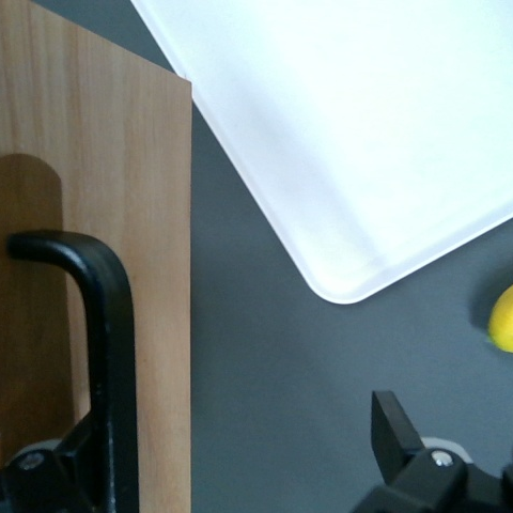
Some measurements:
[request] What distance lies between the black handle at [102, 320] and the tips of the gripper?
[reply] 0.067 m
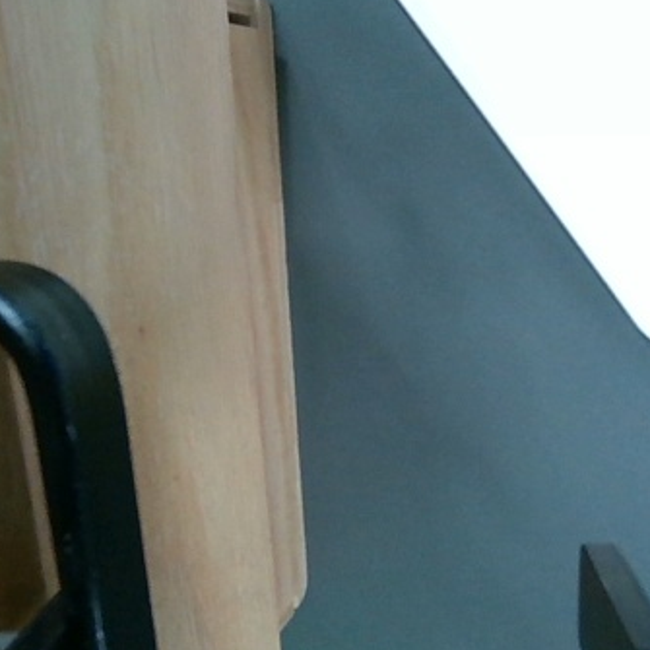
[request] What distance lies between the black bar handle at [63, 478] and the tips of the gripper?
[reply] 0.064 m
